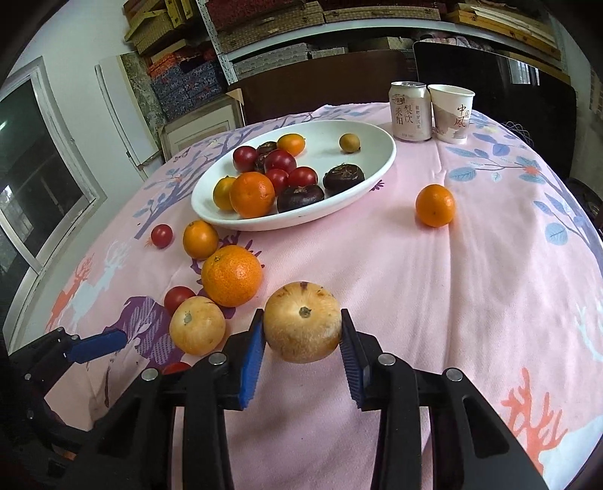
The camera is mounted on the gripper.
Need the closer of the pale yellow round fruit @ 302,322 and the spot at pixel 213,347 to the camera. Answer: the pale yellow round fruit @ 302,322
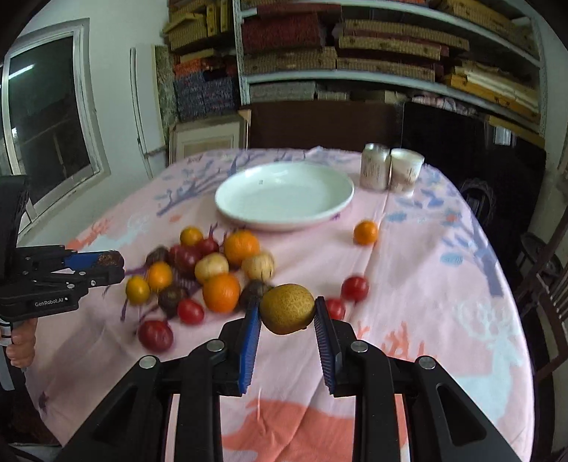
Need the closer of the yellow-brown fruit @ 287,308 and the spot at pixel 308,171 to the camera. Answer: the yellow-brown fruit @ 287,308
